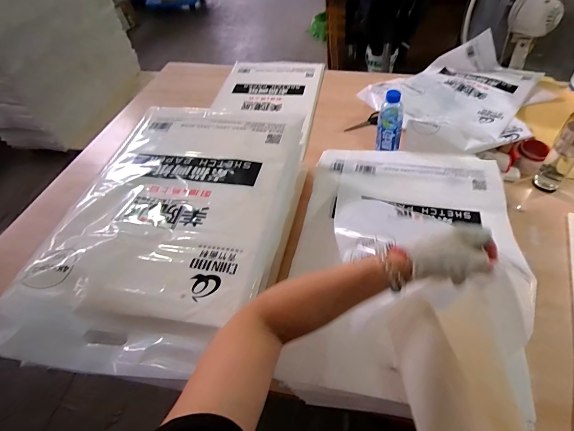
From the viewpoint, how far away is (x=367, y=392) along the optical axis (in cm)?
56.0

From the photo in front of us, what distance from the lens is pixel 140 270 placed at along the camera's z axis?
0.561 meters

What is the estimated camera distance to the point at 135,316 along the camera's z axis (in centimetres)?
53.0

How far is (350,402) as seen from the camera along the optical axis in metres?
0.585

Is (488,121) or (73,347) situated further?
(488,121)

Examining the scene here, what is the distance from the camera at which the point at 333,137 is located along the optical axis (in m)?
1.043

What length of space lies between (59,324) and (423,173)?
2.573 ft

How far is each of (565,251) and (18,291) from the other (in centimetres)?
106.0

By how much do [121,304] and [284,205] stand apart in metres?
0.420

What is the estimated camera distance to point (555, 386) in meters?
0.564

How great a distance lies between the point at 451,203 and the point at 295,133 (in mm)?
401

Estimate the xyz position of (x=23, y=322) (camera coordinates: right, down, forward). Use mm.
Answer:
(-384, 157, 540)

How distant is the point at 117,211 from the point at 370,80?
3.283 ft

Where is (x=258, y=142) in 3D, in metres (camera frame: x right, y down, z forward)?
(-0.058, -0.160, 0.746)

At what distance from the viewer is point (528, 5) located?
1064mm

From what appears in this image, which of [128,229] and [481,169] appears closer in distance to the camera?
[128,229]

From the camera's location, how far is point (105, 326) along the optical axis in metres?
0.536

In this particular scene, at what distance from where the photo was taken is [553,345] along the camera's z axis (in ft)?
2.007

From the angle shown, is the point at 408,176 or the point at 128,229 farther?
the point at 408,176

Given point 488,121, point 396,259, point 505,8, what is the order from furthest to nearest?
point 505,8
point 488,121
point 396,259

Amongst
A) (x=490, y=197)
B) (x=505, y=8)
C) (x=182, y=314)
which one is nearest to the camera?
(x=182, y=314)

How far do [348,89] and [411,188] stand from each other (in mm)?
579

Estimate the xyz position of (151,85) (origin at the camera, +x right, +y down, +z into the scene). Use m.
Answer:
(-0.493, -0.480, 1.301)
